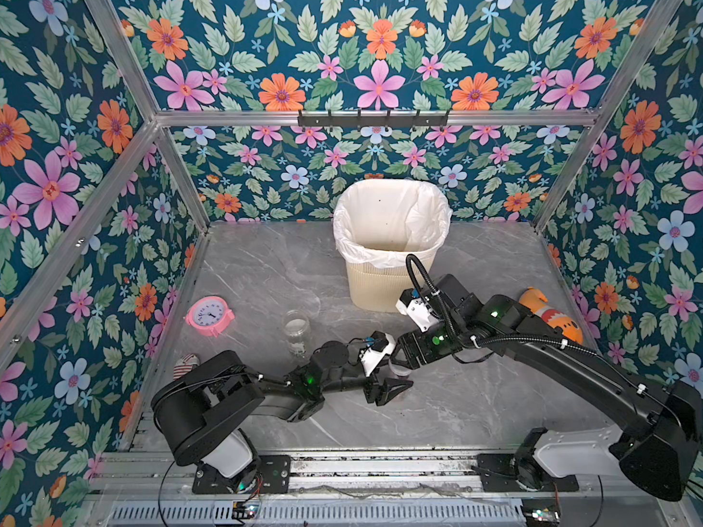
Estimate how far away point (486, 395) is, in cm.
86.1
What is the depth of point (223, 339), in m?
0.965
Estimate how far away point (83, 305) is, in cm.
73.6
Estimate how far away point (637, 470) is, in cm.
44.5
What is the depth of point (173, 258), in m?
1.091
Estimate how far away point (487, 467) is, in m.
0.753
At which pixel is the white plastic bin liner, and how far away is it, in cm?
(389, 223), 98.4 cm
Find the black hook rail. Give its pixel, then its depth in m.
(303, 120), 0.930 m
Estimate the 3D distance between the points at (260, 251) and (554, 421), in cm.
93.7
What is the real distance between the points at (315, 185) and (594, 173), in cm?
82.1
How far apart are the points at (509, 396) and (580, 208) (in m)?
0.603
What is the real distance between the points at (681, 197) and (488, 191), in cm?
50.1
